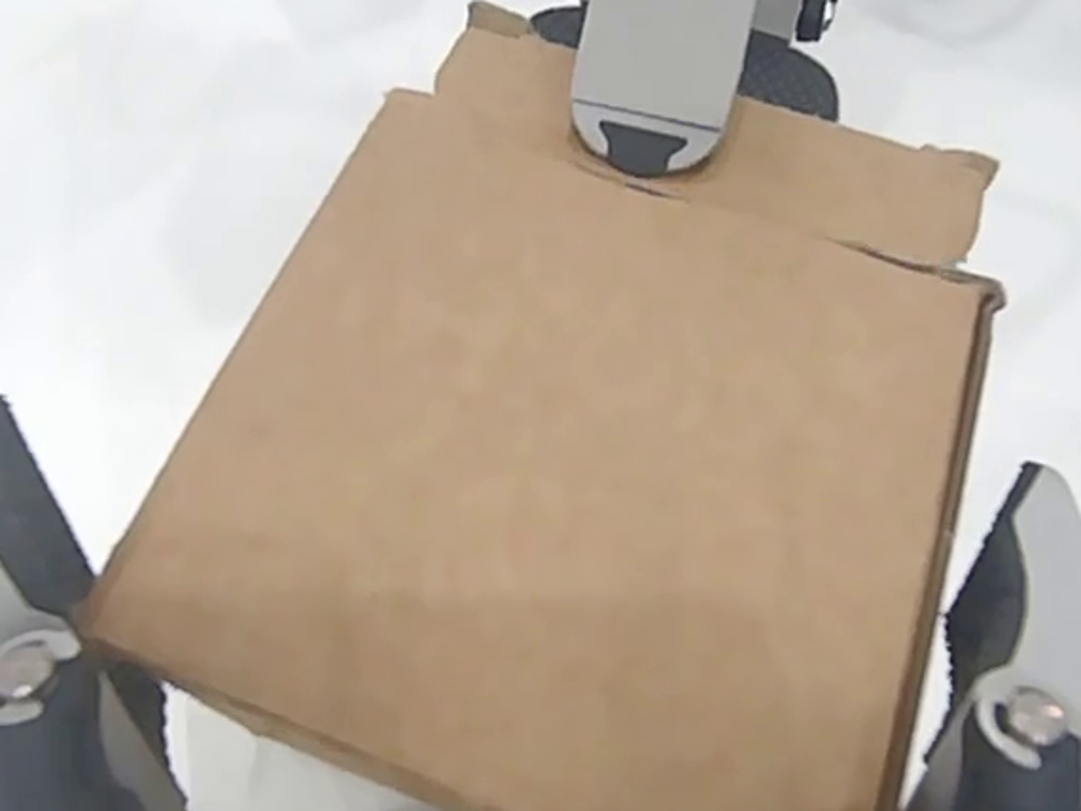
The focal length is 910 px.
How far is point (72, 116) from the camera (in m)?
0.221
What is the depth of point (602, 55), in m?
0.120
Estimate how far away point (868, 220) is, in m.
0.115
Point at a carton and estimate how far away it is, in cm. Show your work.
Position in the image: (557, 491)
Endpoints: (263, 299), (943, 576)
Size in pixels = sqrt((943 - 263)**2 + (576 - 299)**2) = 734 px
Real size ~ 8.3 cm
Distance from the camera = focal length * real size / size in pixels = 910 * 8.3 / 734 = 10.3 cm
